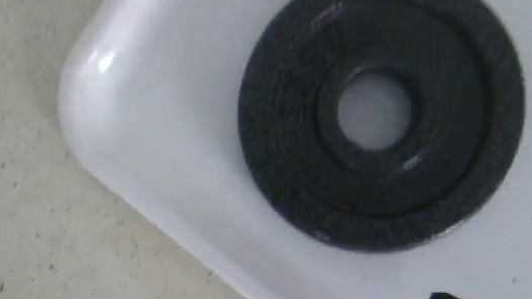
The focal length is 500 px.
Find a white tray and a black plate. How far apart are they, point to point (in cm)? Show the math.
White tray: pixel (189, 139), depth: about 18.8 cm
Black plate: pixel (380, 109), depth: about 17.5 cm
Gap across the image: about 6.8 cm
Depth gap = 18.8 - 17.5 = 1.3 cm
Distance = sqrt(gap across the image^2 + depth gap^2) = sqrt(6.8^2 + 1.3^2) = 6.9 cm
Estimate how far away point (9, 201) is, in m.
0.197
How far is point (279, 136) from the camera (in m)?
0.172
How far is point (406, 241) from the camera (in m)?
0.165
